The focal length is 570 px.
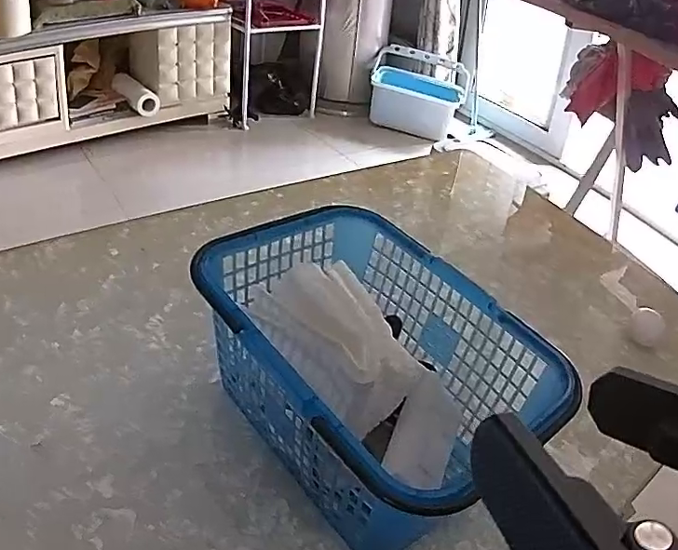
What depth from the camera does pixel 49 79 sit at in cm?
142.7

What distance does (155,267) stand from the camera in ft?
1.964

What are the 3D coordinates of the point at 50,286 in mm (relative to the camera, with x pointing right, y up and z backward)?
(-298, -14, -541)

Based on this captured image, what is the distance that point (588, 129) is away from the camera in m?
1.913

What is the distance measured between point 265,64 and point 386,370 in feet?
5.884

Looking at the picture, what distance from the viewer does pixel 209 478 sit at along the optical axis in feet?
1.329

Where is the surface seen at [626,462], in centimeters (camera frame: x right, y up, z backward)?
(27.2, -17.0, -46.0)

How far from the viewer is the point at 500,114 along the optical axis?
2158 mm

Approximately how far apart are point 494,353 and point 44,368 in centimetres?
38.0

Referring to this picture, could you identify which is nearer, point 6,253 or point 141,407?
point 141,407

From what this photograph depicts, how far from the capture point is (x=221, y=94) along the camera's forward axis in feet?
6.095

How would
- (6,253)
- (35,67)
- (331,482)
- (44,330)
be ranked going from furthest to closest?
1. (35,67)
2. (6,253)
3. (44,330)
4. (331,482)

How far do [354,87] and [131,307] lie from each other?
1728 mm

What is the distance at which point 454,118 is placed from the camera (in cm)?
218.4

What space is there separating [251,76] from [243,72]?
0.130m

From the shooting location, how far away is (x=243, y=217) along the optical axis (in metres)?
0.703

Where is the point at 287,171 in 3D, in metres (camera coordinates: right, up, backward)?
(-0.151, 0.309, -1.689)

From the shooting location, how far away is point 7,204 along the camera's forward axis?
4.367ft

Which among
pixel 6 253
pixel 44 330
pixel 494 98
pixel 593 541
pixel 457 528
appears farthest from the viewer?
pixel 494 98

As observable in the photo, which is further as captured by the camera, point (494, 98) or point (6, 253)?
point (494, 98)

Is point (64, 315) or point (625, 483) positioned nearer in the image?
point (625, 483)

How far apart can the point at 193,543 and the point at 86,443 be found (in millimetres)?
123

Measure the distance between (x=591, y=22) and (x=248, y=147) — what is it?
1258 mm
